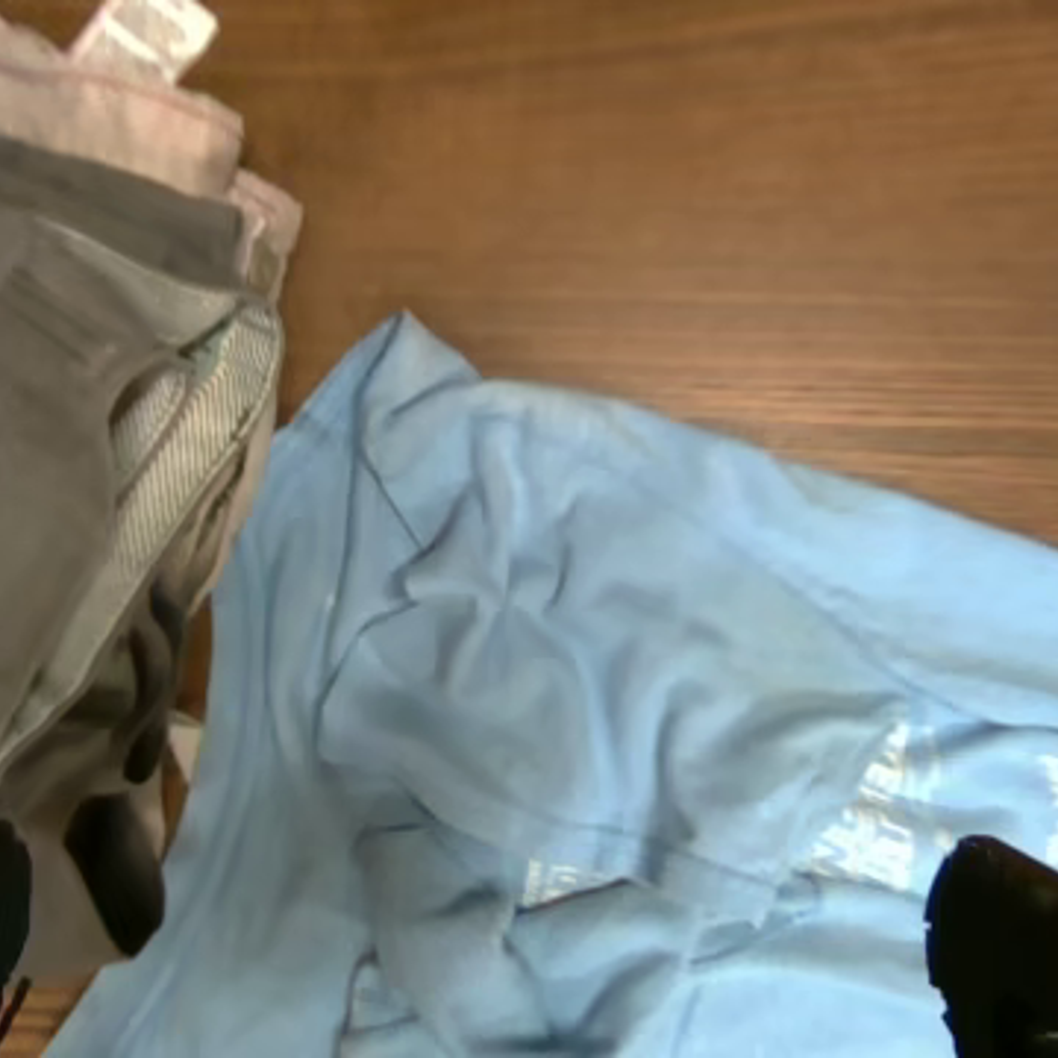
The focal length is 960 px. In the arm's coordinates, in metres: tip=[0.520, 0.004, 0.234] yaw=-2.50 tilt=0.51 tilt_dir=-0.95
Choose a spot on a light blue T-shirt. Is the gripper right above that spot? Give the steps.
Light blue T-shirt: pixel (642, 686)
Spot straight below the gripper: (472, 663)
Gap right in the picture ≈ 0.060 m
Gap up in the picture ≈ -0.007 m
Picture right, in the arm's axes = (cos(yaw), sin(yaw)) = (cos(-2.50), sin(-2.50)) = (-0.801, -0.598)
Picture up, in the arm's axes = (-sin(yaw), cos(yaw)) = (0.598, -0.801)
Move = gap right × picture right + gap up × picture up = 0.060 × (-0.801, -0.598) + (-0.007) × (0.598, -0.801) = (-0.052, -0.030) m
Goal = tip + move = (0.520, 0.004) + (-0.052, -0.030) = (0.468, -0.026) m
Distance to move = √((-0.052)² + (-0.030)²) = 0.060 m
Lined up (within 0.02 m)? 0.060 ≥ 0.02, so no
